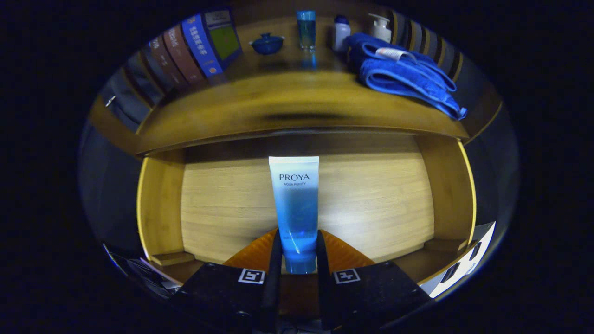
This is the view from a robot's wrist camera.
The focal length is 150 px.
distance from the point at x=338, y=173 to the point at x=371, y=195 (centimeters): 7.0
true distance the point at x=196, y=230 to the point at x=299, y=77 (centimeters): 33.9
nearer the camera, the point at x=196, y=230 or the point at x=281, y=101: point at x=281, y=101
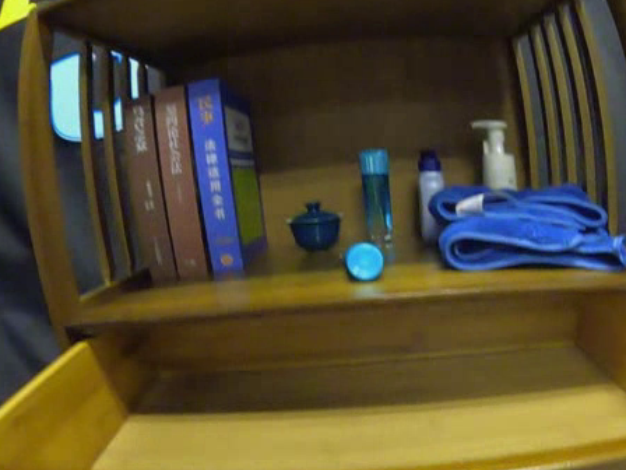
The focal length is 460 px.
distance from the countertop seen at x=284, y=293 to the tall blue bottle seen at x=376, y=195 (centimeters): 25.3
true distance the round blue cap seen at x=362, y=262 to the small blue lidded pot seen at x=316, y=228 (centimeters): 19.2
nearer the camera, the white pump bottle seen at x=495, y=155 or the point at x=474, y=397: point at x=474, y=397
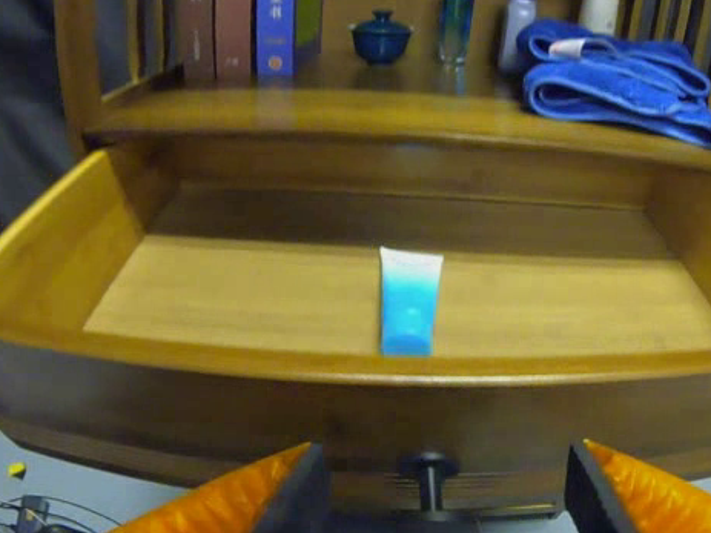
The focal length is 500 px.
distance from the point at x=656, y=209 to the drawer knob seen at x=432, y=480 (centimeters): 41.7
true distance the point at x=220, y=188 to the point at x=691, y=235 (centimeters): 48.0
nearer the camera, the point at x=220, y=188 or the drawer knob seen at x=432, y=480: drawer knob seen at x=432, y=480
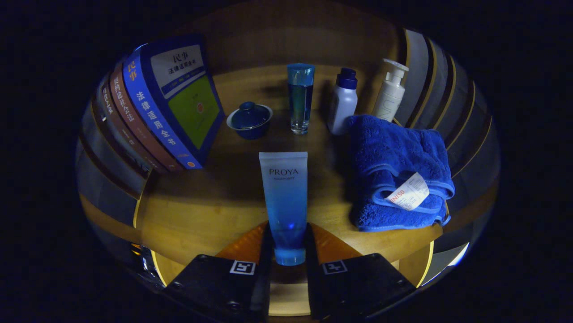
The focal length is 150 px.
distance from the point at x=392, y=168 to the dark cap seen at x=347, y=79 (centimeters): 14.3
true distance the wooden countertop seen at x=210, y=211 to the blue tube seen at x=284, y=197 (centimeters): 13.1
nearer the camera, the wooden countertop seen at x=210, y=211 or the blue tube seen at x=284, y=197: blue tube
